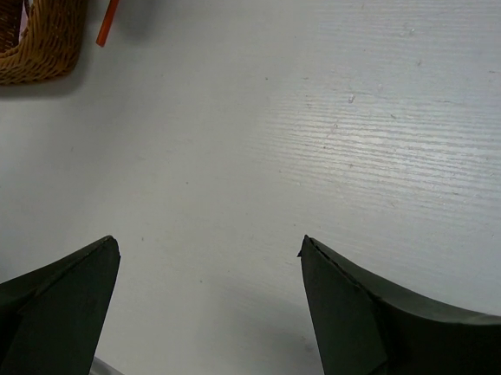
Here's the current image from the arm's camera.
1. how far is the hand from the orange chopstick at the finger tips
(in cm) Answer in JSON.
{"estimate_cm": 33}
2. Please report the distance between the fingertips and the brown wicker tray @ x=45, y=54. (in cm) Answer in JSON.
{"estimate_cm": 32}
